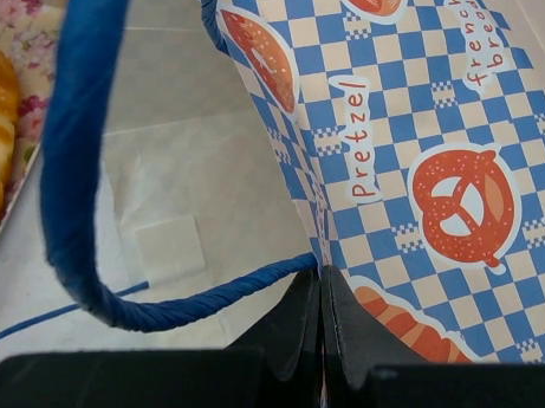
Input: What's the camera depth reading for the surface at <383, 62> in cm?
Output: approx. 18.3 centimetres
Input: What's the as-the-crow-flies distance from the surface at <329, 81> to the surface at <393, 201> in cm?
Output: approx. 5.3 centimetres
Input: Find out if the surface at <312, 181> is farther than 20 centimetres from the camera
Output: no
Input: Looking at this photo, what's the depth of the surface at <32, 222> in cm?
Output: approx. 39.0 centimetres
